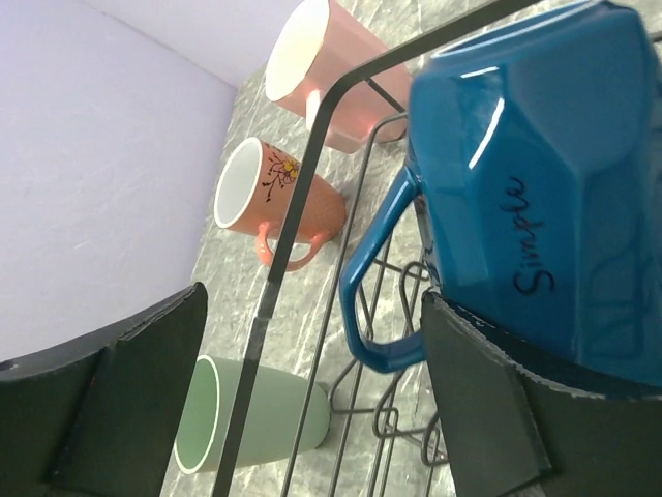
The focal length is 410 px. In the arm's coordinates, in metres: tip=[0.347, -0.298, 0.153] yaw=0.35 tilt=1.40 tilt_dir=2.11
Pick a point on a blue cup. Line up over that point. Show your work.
Blue cup: pixel (538, 176)
Going straight down, the gripper lands at: (497, 351)
Gap right in the image ≈ 0.083 m
Gap up in the image ≈ 0.013 m
Image right, in the arm's axes = (cos(yaw), sin(yaw)) = (cos(0.35), sin(0.35)) = (0.939, 0.343)
Image up, in the arm's axes = (-sin(yaw), cos(yaw)) = (-0.343, 0.939)
Move = gap right × image right + gap up × image up = 0.083 × (0.939, 0.343) + 0.013 × (-0.343, 0.939) = (0.073, 0.041) m
Target = tip + move = (0.347, -0.298) + (0.073, 0.041) = (0.420, -0.257) m
Distance to move = √(0.073² + 0.041²) = 0.084 m
Lined up already (within 0.02 m)? 0.084 ≥ 0.02, so no
